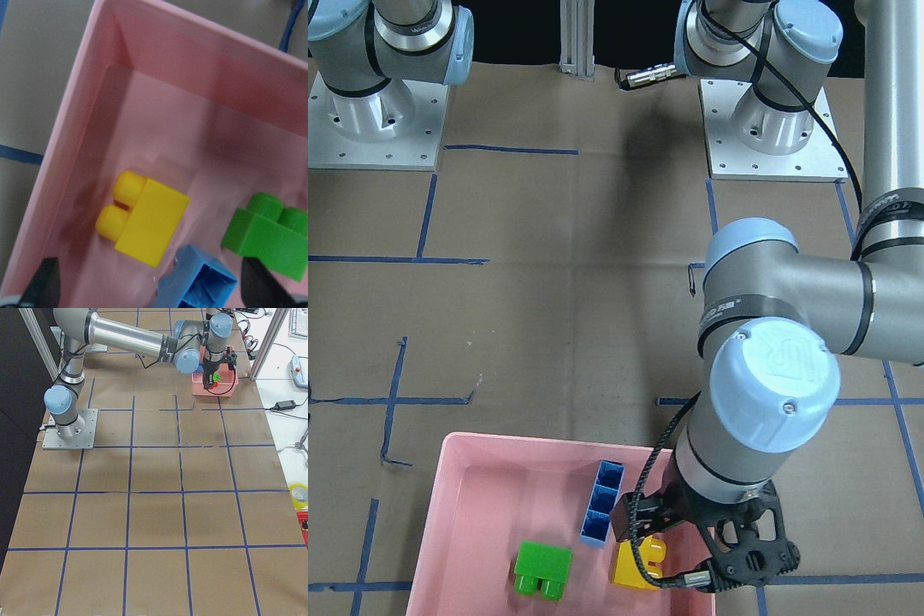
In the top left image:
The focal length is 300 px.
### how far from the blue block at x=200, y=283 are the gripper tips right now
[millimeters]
Approx. 110 mm.

